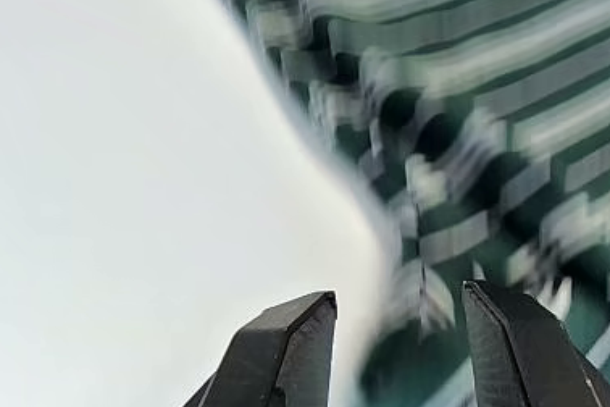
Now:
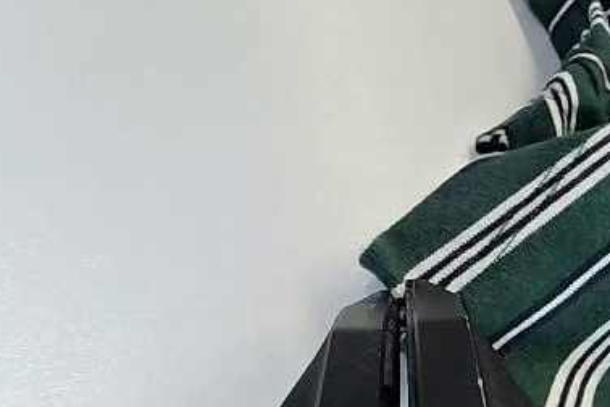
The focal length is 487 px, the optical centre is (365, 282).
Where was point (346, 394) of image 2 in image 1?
on the gripper
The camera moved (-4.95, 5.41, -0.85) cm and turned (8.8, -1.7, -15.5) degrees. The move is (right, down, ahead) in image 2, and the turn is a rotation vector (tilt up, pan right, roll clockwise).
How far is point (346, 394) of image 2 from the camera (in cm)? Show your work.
In image 1: it moves with the camera, so can't triangulate
Depth ≈ 6.5 cm
